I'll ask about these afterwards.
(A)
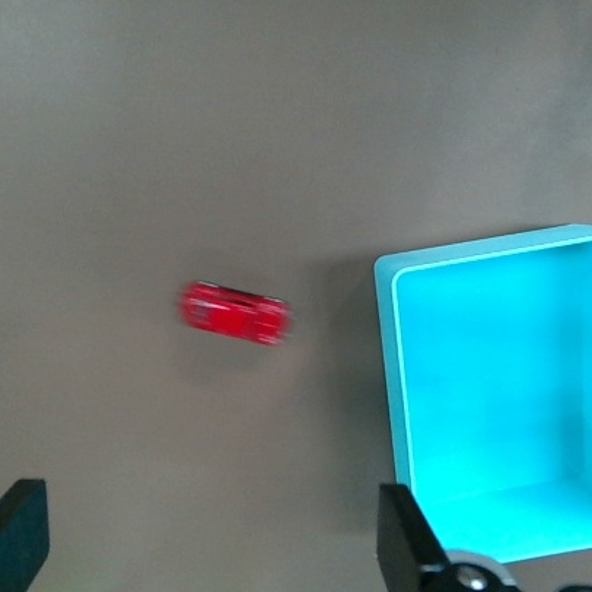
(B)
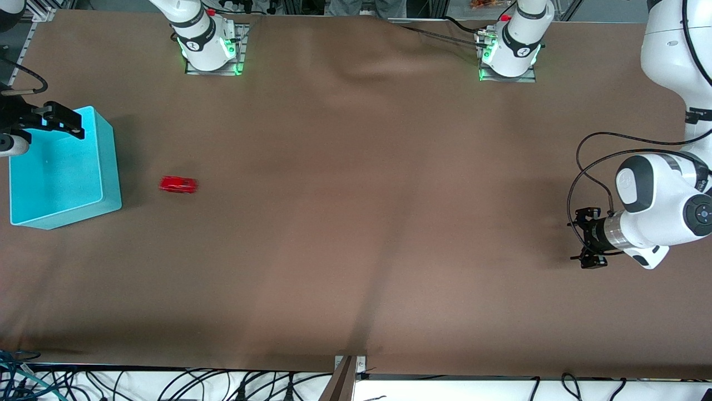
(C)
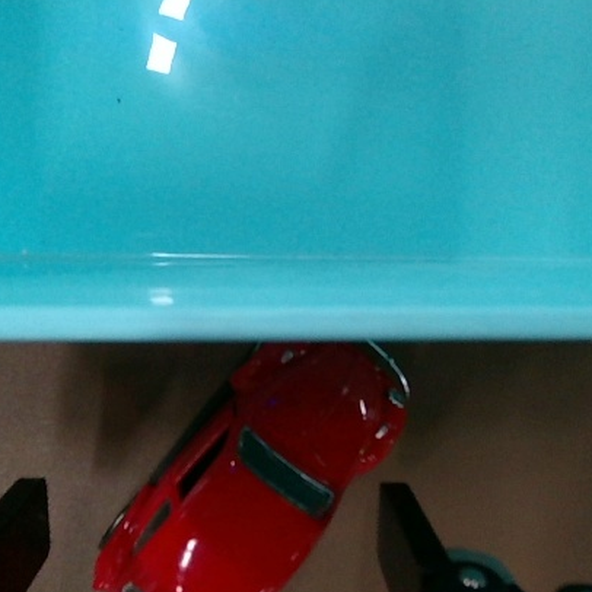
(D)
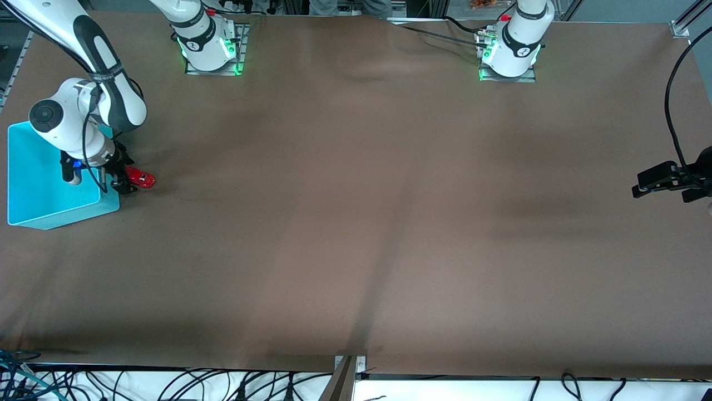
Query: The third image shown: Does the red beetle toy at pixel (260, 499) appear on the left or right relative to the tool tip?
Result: Right.
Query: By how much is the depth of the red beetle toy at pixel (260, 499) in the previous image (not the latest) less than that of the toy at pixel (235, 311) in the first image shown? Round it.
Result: 42 centimetres.
